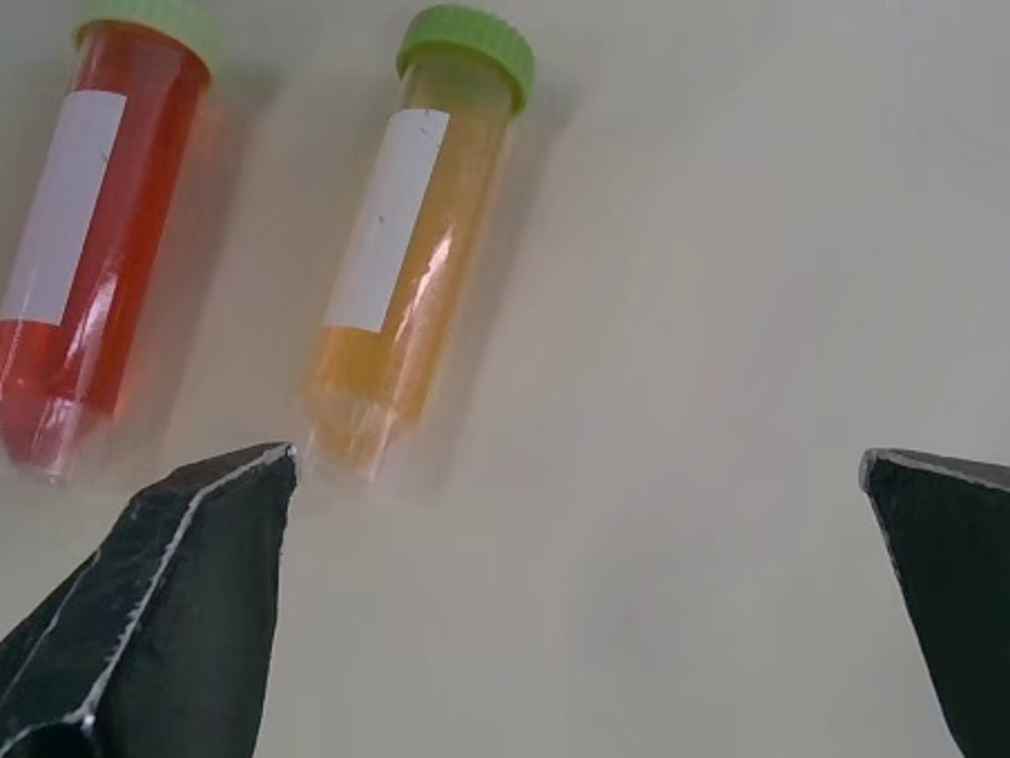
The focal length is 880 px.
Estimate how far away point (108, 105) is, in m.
0.208
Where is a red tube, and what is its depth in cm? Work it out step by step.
Location: (50, 382)
Opposite edges: (26, 467), (151, 30)
Size in pixels = √((151 − 26)² + (467 − 30)²) = 455 px
Physical size ≈ 10.9 cm
Depth = focal length × physical size ÷ size in pixels = 880 × 10.9 ÷ 455 = 21.1 cm
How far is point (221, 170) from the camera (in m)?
0.236
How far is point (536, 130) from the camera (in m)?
0.250
